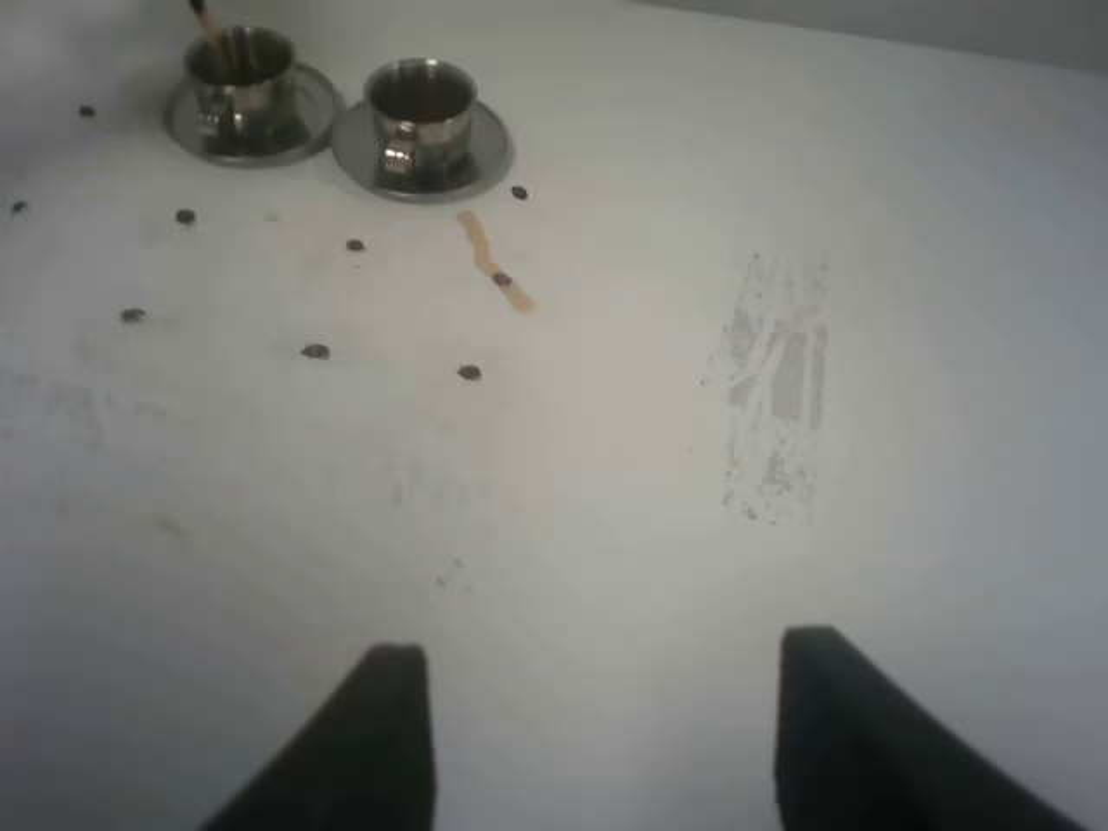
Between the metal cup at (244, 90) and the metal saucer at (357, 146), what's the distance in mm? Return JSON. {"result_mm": 63}
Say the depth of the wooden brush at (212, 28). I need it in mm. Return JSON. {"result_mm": 581}
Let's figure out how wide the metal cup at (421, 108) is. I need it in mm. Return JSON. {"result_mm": 50}
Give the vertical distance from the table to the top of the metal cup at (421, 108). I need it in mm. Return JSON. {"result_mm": 39}
